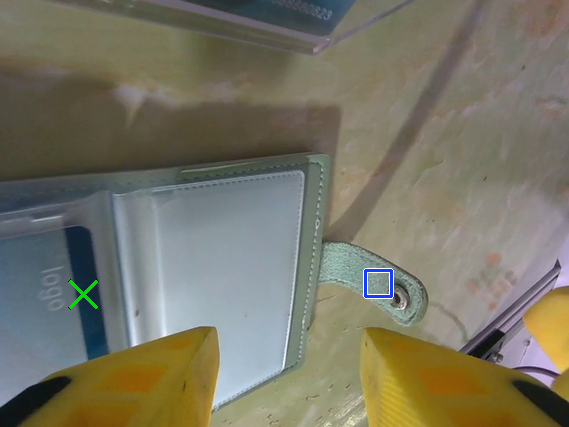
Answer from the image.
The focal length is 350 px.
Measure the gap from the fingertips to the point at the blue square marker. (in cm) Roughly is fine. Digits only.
6
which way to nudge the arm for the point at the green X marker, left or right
left
